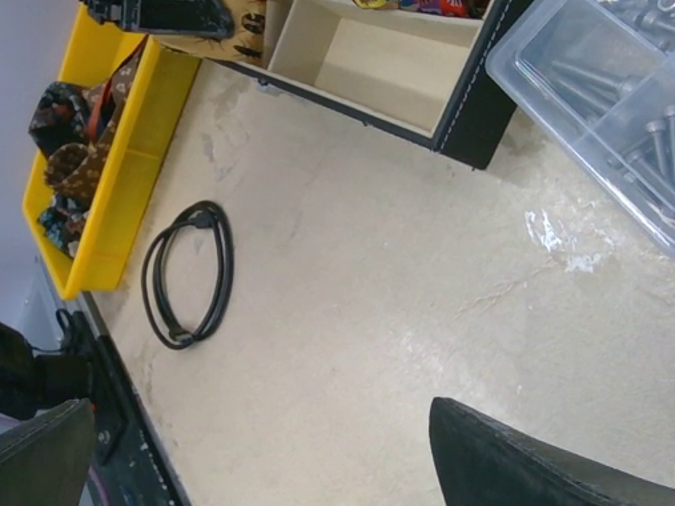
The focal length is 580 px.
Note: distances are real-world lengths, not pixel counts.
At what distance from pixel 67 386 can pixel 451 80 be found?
0.507 metres

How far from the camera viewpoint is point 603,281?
0.288 metres

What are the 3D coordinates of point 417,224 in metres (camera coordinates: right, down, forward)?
(0.048, -0.018, 0.366)

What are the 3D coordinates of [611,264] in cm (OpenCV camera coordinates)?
(12.6, 0.5, 28.6)

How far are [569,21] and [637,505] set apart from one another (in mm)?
255

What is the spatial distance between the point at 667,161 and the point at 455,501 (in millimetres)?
188

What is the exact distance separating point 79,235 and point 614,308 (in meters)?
0.550

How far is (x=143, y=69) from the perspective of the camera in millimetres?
535

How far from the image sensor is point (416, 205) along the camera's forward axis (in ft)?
1.211

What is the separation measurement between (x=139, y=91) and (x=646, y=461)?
49.1 centimetres

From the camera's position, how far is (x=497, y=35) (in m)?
0.296

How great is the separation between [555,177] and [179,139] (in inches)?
15.83

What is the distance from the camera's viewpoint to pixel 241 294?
482mm

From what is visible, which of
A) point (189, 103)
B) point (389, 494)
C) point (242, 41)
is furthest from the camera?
point (189, 103)

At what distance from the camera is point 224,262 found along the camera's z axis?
0.496 metres

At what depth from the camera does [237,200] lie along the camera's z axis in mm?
504

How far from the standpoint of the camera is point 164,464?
21.44 inches

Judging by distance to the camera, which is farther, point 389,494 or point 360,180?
point 360,180

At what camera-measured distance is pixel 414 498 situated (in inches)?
13.43

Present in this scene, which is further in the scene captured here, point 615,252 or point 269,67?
point 269,67

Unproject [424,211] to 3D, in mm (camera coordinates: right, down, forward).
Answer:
(51, -26, 364)

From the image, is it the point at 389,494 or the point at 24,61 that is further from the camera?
the point at 24,61

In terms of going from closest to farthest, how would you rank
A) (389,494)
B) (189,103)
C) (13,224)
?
(389,494) < (189,103) < (13,224)
